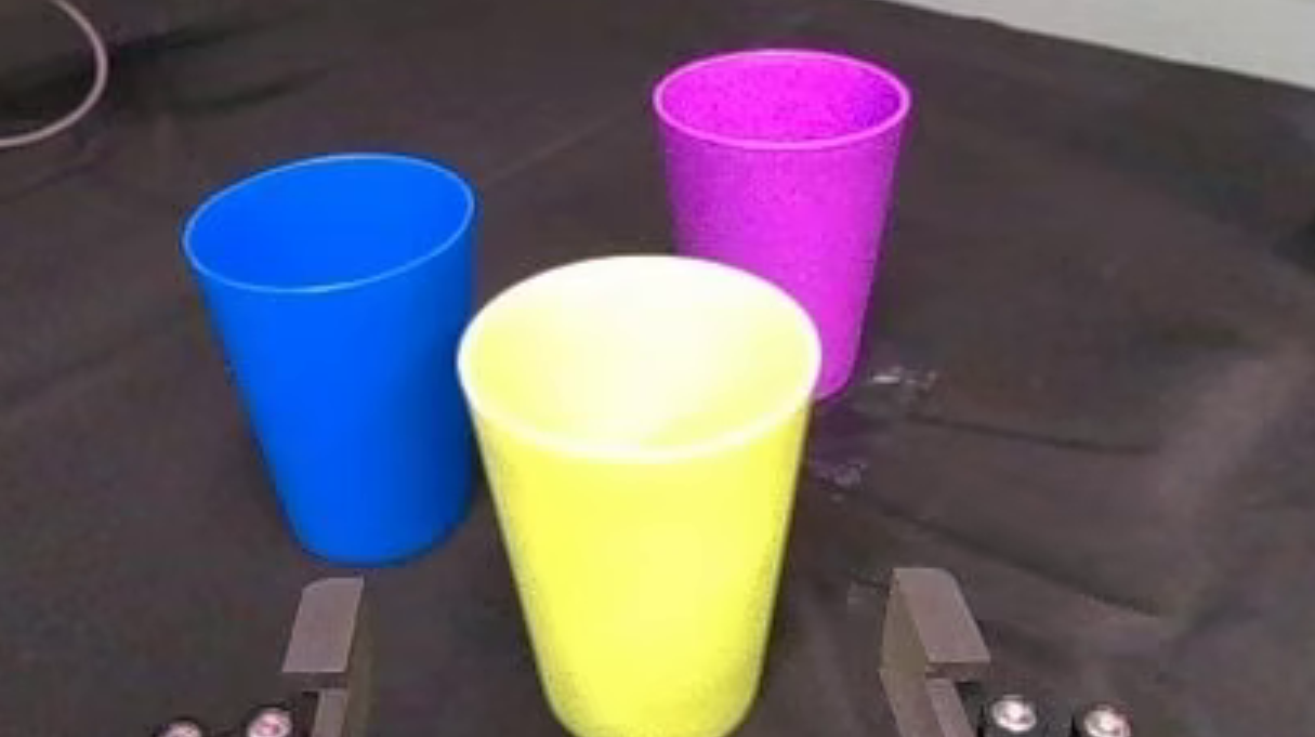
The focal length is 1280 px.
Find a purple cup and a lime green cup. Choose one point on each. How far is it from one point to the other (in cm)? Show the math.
Purple cup: pixel (790, 196), depth ~ 30.3 cm
Lime green cup: pixel (634, 384), depth ~ 25.8 cm
Difference in the image plane ~ 5.6 cm
Depth difference = 30.3 - 25.8 = 4.5 cm
Total distance = sqrt(difference in the image plane**2 + depth difference**2) = sqrt(5.6**2 + 4.5**2) = 7.2 cm
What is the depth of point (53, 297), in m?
0.420
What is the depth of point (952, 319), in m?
0.373
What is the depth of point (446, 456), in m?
0.291
